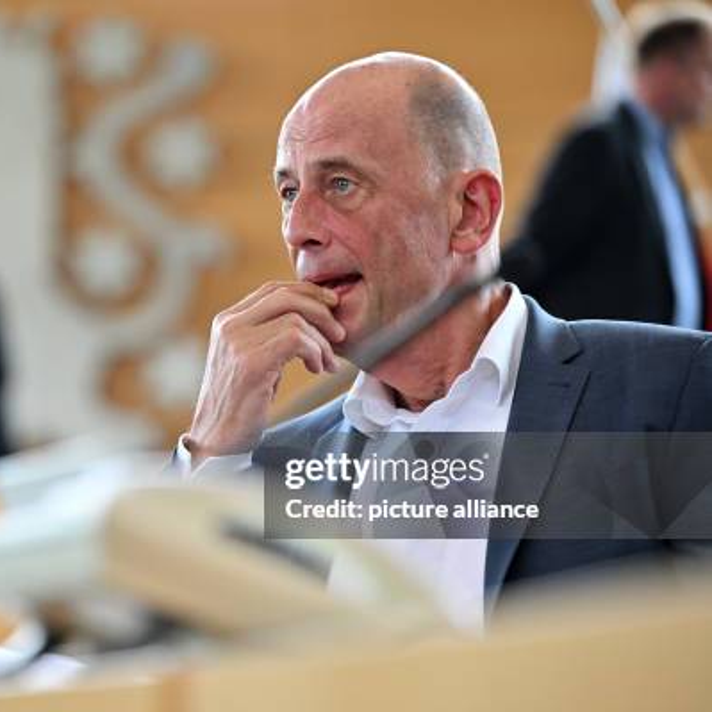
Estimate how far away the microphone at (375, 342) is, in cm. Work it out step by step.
Opposite edges: (274, 422), (494, 269)
Actual span across the view ~ 18.8 cm
Span in pixels = sqrt((494 - 274)**2 + (422 - 269)**2) = 268 px
Focal length ~ 5950 px
Depth = focal length * actual span / span in pixels = 5950 * 18.8 / 268 = 417.4 cm
